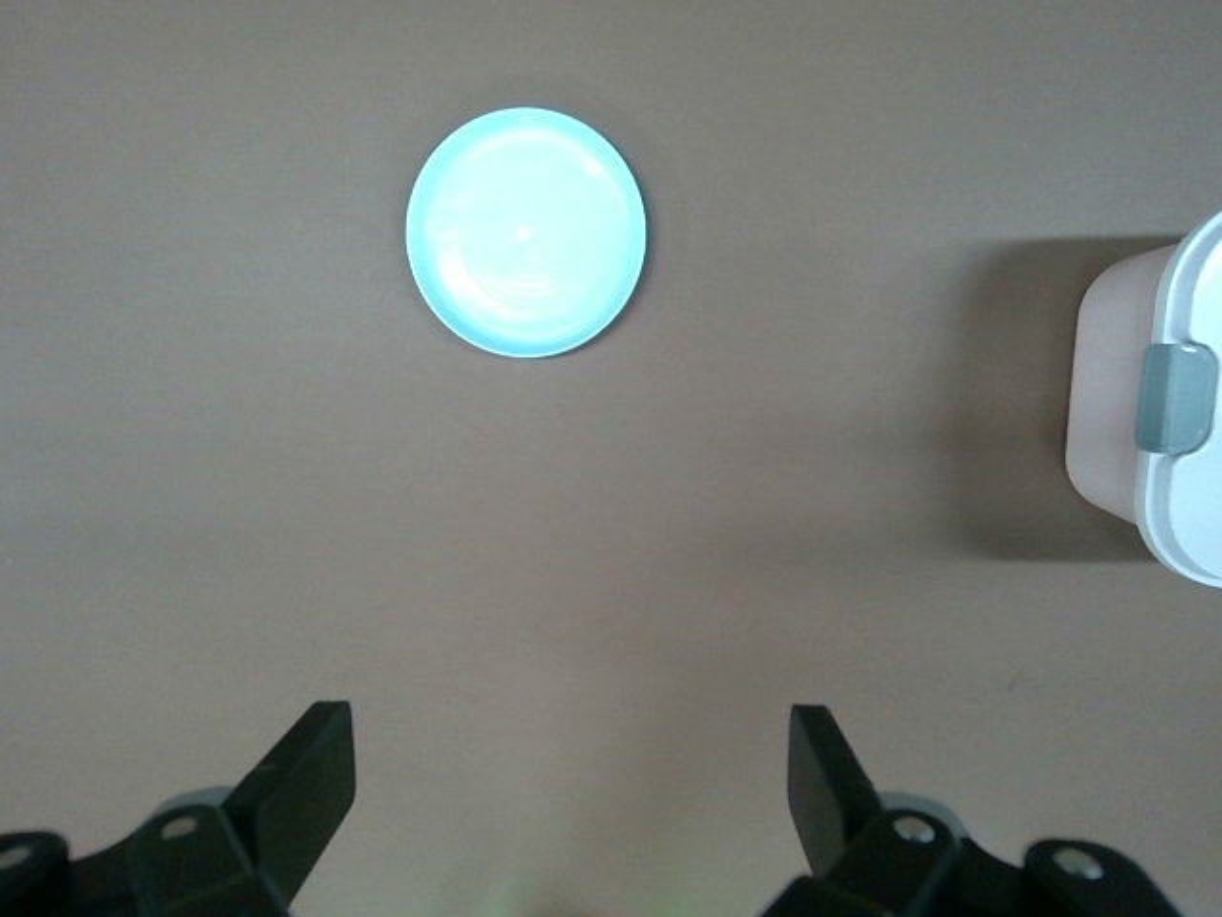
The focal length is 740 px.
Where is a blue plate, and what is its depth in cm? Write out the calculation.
Position in the image: (529, 230)
Edge pixels: (526, 107), (526, 358)
Span in the image = 358 - 107 = 251 px
Actual span ≈ 18.7 cm
Distance from the camera = focal length × actual span / span in the image = 740 × 18.7 / 251 = 55.1 cm
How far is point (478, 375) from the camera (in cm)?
60.1
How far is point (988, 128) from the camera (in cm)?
55.5
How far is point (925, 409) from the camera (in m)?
0.592
